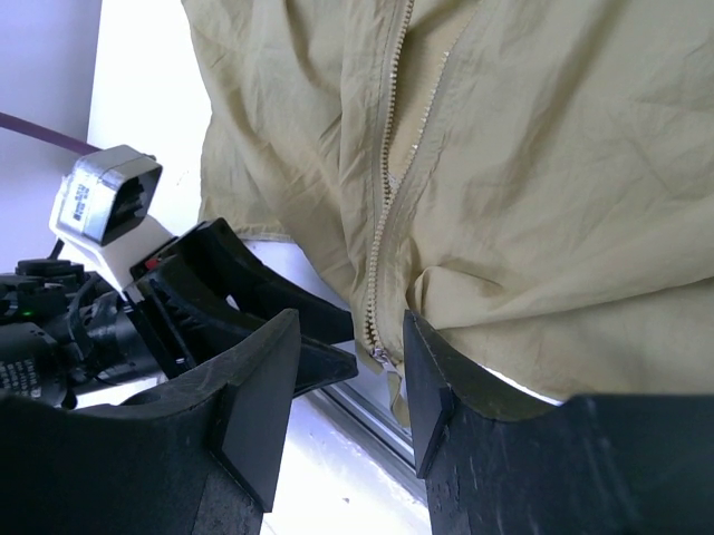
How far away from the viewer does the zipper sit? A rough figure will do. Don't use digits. twenty-nine centimetres
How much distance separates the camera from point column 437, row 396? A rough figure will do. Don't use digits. eight centimetres
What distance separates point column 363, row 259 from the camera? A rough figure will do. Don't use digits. twenty-nine centimetres
